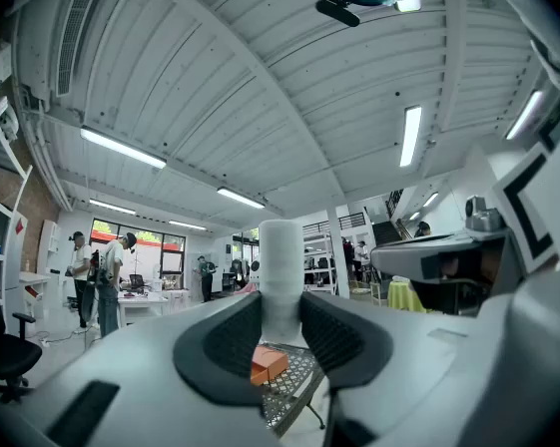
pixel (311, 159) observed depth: 2.48 metres
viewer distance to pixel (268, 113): 1.58 metres
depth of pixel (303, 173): 2.86 metres
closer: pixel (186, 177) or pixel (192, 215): pixel (186, 177)
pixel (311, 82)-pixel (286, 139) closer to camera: pixel (311, 82)
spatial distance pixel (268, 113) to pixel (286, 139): 0.52 metres
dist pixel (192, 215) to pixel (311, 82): 4.32 metres
